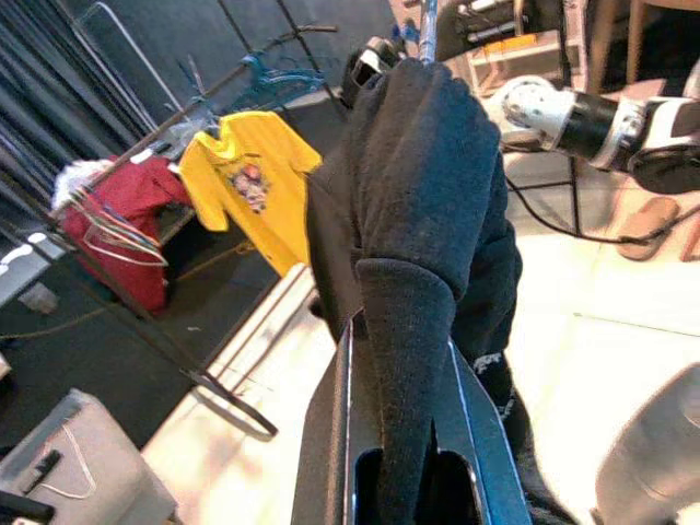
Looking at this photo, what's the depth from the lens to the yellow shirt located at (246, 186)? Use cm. 132.9 cm
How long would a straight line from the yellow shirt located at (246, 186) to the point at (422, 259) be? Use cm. 131.2 cm
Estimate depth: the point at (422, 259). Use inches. 3.2 in
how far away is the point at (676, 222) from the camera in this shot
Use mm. 1246 mm
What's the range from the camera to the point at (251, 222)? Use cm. 143.0 cm
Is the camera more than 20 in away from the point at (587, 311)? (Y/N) Y
